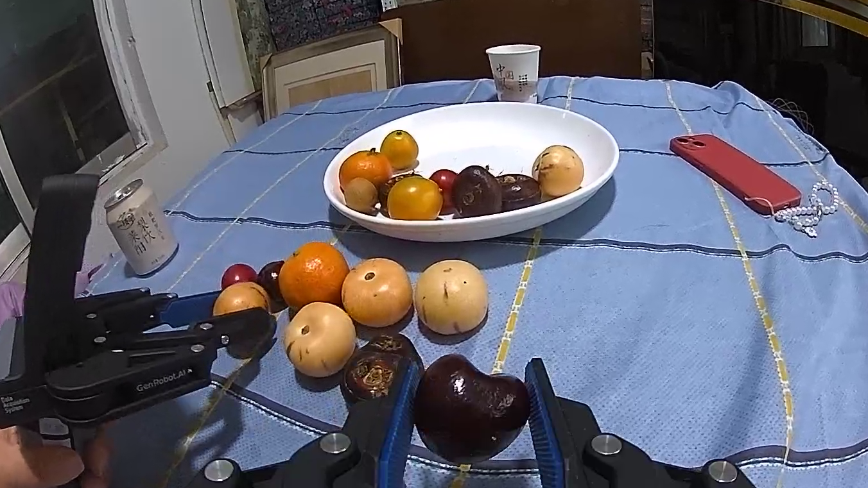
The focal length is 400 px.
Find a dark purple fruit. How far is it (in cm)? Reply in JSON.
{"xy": [468, 413], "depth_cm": 9.8}
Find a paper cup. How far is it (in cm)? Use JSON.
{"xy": [514, 62], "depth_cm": 45.7}
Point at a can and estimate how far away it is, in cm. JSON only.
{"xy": [136, 218], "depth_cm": 28.4}
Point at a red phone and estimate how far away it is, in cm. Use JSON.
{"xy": [746, 178], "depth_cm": 30.1}
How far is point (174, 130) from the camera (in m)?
1.080
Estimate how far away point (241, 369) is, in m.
0.215
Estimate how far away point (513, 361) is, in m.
0.203
